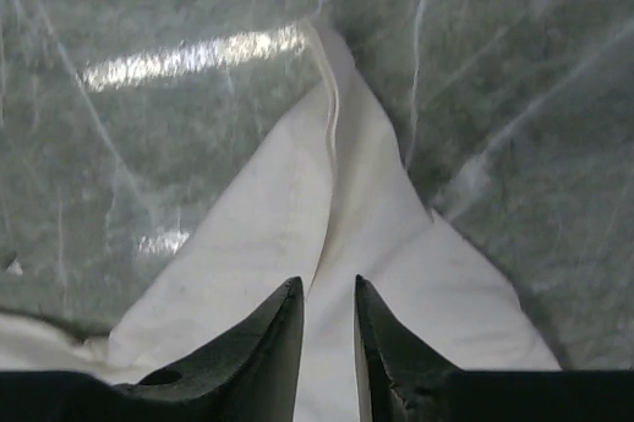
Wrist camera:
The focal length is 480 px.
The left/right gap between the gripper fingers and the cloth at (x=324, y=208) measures 0.3 cm left.
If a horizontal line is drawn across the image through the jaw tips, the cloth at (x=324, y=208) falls above it.
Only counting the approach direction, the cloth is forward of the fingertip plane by 5.5 cm.
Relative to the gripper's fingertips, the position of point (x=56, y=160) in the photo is higher.
